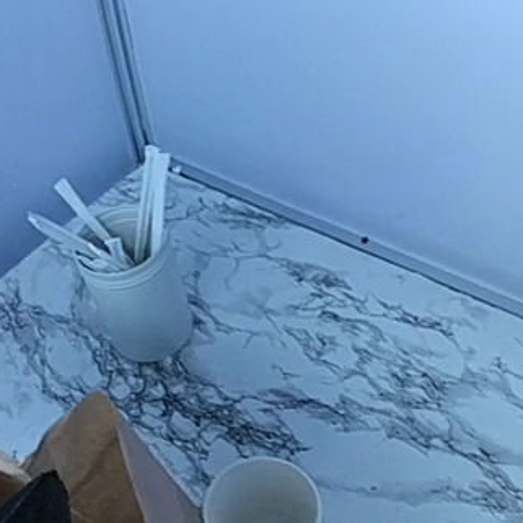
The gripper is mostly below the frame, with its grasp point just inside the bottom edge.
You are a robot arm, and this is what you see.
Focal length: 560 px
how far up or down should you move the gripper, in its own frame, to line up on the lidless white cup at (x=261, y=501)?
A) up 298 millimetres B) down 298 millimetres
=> B
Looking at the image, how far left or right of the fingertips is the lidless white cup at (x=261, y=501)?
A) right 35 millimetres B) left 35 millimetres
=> B
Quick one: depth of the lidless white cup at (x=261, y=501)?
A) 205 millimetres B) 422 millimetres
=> B
